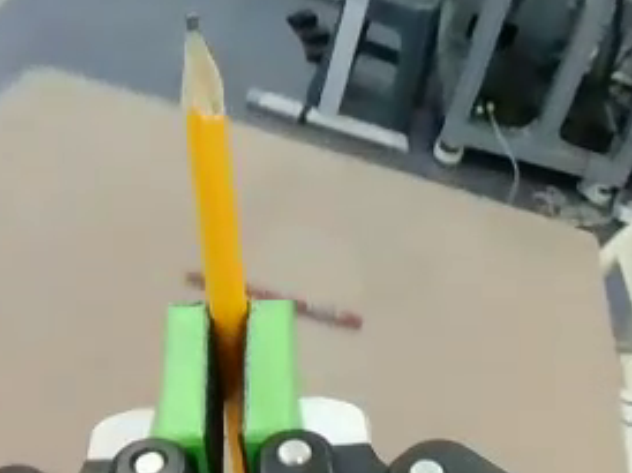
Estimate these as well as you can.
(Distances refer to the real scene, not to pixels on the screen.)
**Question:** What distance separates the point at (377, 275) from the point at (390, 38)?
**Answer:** 7.2 feet.

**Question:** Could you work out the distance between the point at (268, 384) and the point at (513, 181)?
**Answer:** 8.3 feet.

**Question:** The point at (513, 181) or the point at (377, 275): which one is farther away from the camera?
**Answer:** The point at (513, 181).

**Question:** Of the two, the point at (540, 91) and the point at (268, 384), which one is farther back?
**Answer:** The point at (540, 91).

